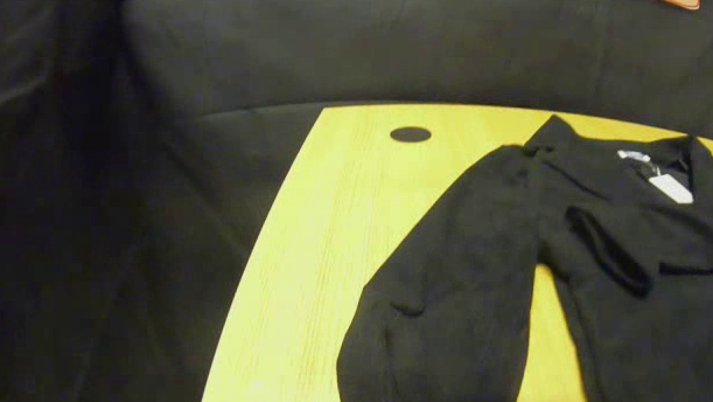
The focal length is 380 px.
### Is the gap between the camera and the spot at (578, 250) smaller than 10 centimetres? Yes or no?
No

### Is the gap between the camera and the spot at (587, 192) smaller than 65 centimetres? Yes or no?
Yes

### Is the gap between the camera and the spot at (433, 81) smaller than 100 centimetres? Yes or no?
Yes

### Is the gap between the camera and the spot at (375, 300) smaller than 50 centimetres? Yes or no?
Yes

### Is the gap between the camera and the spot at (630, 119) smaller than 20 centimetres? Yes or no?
No

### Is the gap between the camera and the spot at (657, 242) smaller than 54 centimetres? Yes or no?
Yes

